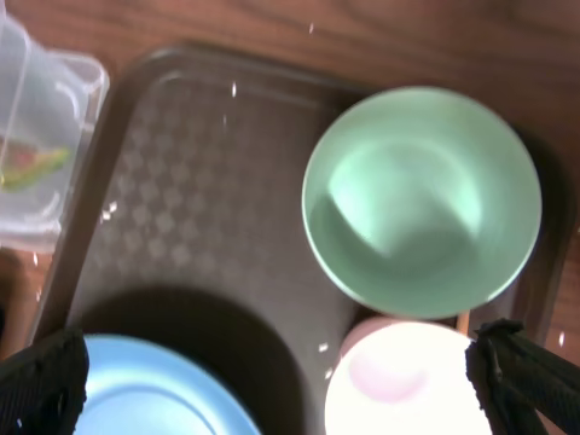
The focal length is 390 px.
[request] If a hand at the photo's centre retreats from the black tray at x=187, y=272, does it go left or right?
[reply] right
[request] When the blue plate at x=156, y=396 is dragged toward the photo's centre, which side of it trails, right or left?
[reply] left
